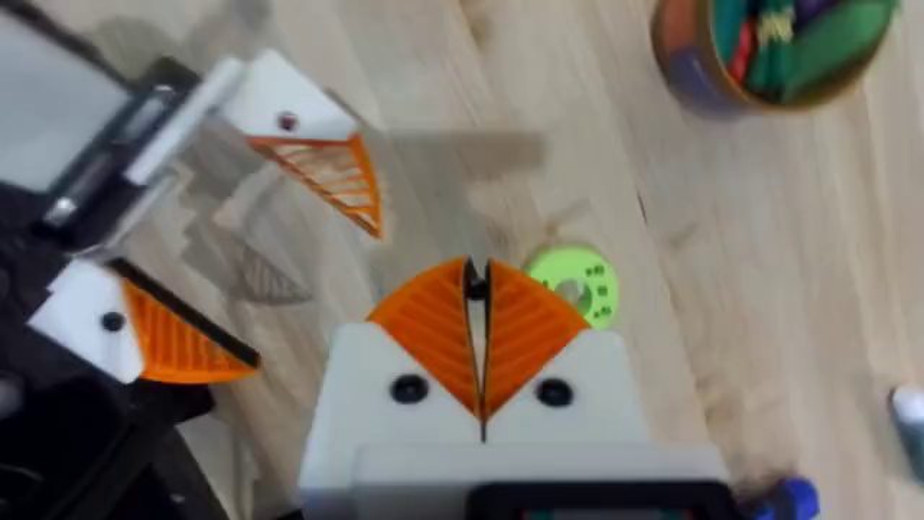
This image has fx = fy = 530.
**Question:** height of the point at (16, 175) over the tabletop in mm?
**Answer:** About 214 mm

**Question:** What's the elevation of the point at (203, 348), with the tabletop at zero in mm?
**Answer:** About 171 mm

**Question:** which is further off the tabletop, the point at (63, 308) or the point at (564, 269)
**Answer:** The point at (63, 308)

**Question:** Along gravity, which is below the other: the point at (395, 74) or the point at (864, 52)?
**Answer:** The point at (395, 74)

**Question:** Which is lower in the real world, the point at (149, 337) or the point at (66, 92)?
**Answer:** The point at (149, 337)

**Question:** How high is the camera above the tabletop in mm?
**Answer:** About 443 mm

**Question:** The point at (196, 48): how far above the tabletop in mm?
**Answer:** About 0 mm

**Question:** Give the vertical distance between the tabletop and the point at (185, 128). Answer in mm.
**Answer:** About 192 mm

